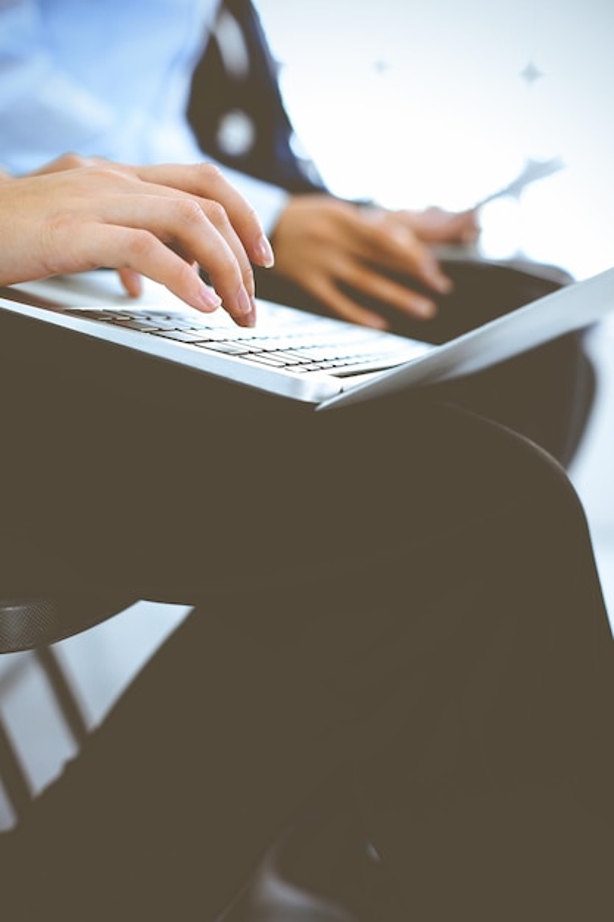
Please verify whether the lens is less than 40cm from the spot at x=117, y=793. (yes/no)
no

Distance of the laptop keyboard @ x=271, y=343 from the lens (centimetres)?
around 74.9cm

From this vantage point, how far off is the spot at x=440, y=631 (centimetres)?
around 71.9cm

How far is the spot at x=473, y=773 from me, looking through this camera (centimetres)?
around 70.2cm

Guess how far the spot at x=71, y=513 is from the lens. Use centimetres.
around 70.0cm

